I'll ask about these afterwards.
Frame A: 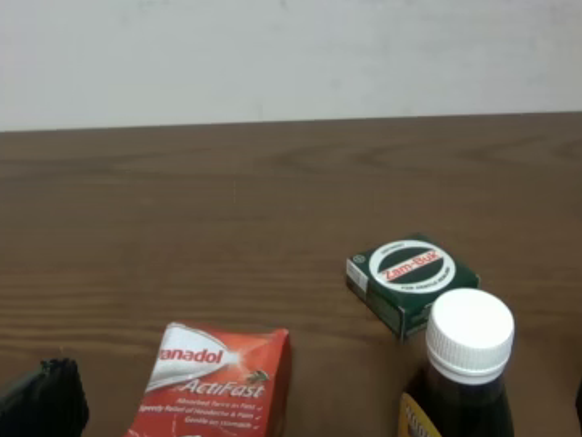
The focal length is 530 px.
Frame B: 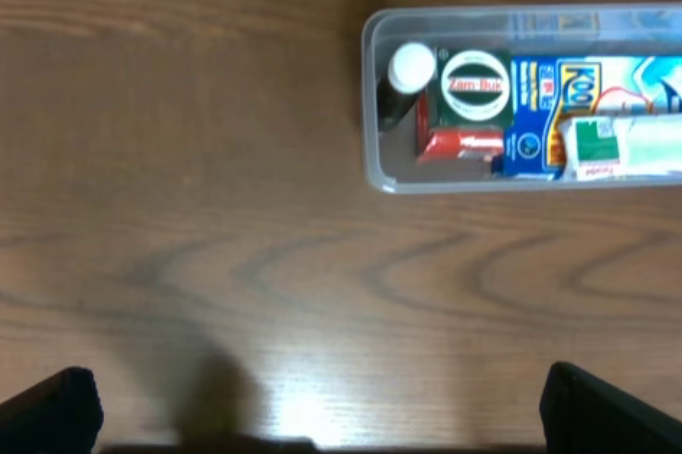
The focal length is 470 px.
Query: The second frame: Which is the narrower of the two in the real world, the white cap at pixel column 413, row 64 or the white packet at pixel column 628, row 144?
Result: The white cap.
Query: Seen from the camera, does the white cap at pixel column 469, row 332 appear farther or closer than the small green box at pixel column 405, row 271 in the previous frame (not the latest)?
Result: Closer.
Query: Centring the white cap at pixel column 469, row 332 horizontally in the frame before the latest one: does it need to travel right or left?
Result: Left.
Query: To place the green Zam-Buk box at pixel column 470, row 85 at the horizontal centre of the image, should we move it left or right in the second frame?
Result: Left.
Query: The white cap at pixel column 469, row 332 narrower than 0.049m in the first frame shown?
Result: Yes.
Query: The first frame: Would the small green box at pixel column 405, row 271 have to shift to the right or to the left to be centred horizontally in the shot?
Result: Left.
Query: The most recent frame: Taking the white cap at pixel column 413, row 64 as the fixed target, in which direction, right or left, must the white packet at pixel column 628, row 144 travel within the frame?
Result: Left.
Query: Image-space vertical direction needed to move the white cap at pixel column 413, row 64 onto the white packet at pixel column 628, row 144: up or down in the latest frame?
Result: Down.
